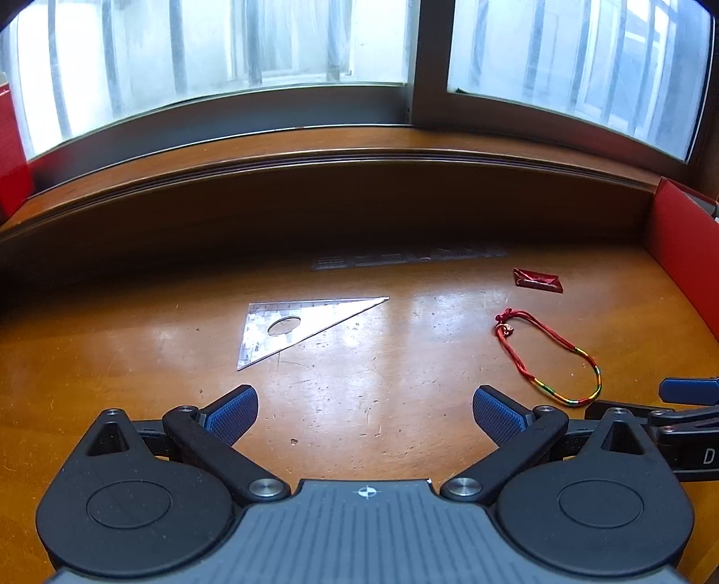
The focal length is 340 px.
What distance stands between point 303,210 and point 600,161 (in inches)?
17.03

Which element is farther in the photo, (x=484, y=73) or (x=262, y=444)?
(x=484, y=73)

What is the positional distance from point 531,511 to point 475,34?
505 mm

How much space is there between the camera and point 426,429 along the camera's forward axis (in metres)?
0.197

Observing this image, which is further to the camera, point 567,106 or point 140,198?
point 567,106

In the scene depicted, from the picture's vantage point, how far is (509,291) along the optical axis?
0.293 metres

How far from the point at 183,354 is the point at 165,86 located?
402 mm

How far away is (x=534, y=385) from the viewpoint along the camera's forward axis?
0.221 metres

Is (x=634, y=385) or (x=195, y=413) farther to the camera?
(x=634, y=385)

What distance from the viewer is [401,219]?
325 mm

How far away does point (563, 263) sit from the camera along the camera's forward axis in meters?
0.335

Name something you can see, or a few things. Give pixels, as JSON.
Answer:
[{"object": "flat clear plastic set square", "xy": [287, 325]}]

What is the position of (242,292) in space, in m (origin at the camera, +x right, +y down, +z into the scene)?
(-0.108, -0.015, 0.279)

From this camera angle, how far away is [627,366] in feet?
0.758

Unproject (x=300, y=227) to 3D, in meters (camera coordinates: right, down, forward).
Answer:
(-0.063, -0.078, 0.310)

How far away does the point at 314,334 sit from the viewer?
24.9cm

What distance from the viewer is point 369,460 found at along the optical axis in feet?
0.597

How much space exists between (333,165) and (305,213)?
5.2cm
